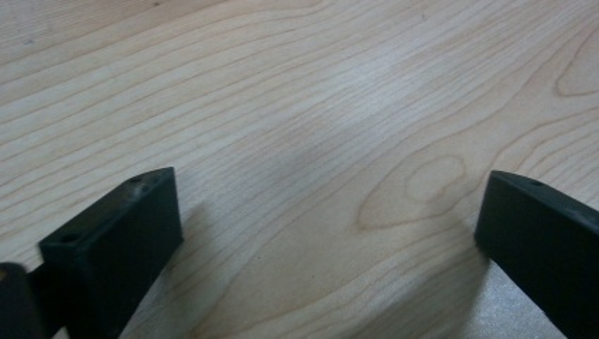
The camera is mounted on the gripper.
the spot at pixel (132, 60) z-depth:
12.7 cm
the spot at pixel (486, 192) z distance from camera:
8.1 cm
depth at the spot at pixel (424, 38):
13.3 cm
